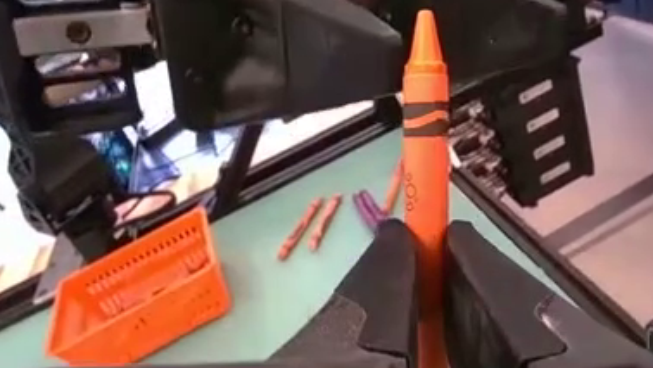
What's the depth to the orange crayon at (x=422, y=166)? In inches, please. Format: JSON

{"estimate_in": 3.7}

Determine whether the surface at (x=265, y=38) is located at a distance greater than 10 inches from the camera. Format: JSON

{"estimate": false}

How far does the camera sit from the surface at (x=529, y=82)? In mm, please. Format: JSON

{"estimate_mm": 652}

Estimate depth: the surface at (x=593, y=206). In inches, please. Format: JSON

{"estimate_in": 61.8}

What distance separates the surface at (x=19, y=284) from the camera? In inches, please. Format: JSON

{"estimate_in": 27.3}

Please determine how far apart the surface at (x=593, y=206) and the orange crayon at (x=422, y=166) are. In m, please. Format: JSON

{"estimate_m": 1.662}

